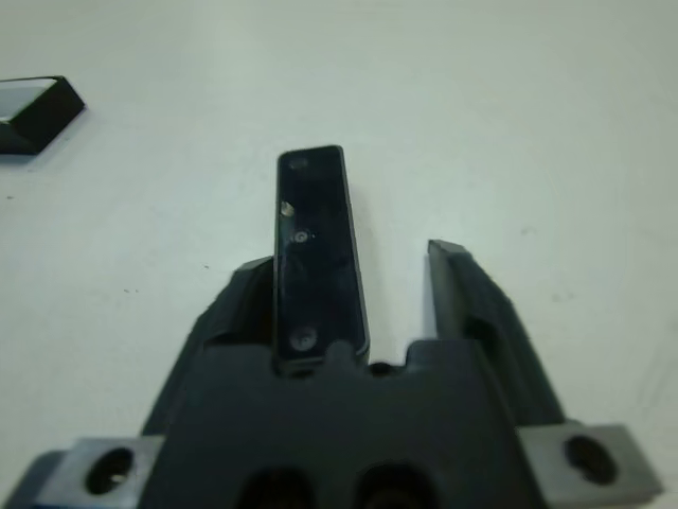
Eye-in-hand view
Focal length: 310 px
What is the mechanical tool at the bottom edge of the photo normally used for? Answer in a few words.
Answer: Gripping and picking up objects
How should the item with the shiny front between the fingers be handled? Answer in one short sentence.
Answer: Grip it gently by its sides so the shiny front doesn't get scratched.
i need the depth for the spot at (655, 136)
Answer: 14.6 cm
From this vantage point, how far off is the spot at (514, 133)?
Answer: 15.4 cm
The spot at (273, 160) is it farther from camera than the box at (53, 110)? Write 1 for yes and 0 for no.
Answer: 0
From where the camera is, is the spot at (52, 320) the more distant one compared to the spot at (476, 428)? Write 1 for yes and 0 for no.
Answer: 1
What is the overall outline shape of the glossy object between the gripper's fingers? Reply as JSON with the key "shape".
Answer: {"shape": "rectangle"}
